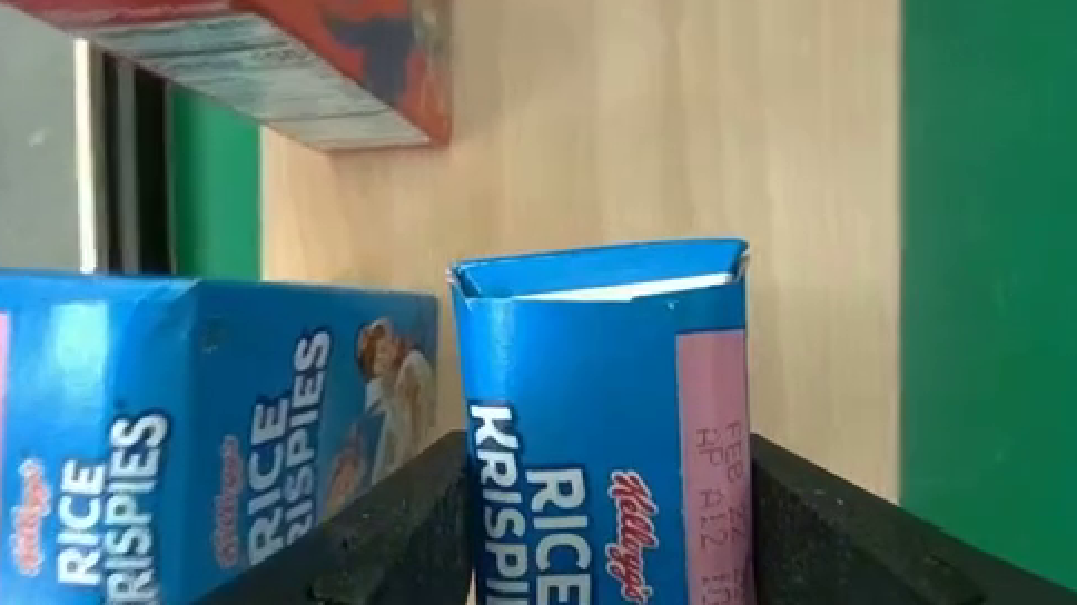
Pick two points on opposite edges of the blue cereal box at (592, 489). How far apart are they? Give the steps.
Actual size ≈ 3.4 cm
Opposite edges: (474, 495), (748, 483)
Size in pixels = √((748 − 474)² + (495 − 483)²) = 274 px
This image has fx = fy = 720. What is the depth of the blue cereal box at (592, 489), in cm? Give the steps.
Distance from the camera = focal length × actual size / size in pixels = 720 × 3.4 / 274 = 8.9 cm
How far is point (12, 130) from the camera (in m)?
1.27
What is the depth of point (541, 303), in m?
0.09
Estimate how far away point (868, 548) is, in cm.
6.9
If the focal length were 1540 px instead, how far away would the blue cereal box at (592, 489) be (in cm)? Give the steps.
Distance from the camera = focal length × actual size / size in pixels = 1540 × 3.4 / 274 = 19.1 cm
